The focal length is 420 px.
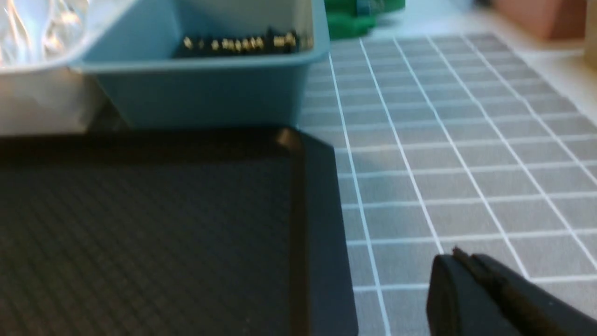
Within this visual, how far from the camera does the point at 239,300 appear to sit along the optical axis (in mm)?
271

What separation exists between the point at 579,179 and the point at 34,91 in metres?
0.50

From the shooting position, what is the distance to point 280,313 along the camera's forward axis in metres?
0.26

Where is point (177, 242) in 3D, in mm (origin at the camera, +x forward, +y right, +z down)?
(312, -95, 49)

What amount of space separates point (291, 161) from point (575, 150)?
27.2 cm

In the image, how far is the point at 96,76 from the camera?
377 mm

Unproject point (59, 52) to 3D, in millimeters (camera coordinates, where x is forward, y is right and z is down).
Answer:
(408, -237, -118)

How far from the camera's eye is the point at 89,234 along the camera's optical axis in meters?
0.32

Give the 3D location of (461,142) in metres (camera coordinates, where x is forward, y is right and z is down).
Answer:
(0.424, 0.154, -0.034)

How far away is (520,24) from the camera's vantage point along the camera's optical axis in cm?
66.0

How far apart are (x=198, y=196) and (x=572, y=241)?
0.29 meters

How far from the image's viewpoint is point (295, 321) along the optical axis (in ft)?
0.85

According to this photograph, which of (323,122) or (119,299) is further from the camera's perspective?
(323,122)

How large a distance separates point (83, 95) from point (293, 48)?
0.27m

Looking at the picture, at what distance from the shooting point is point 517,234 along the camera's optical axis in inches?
12.81

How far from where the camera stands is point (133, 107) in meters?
0.41

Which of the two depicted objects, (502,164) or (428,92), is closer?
(502,164)

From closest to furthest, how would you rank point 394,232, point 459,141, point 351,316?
point 351,316
point 394,232
point 459,141

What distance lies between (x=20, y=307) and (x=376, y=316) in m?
0.23

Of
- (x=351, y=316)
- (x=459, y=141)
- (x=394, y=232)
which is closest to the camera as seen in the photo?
(x=351, y=316)

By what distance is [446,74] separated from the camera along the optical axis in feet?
1.77

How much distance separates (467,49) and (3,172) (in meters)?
0.57

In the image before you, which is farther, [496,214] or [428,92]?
[428,92]
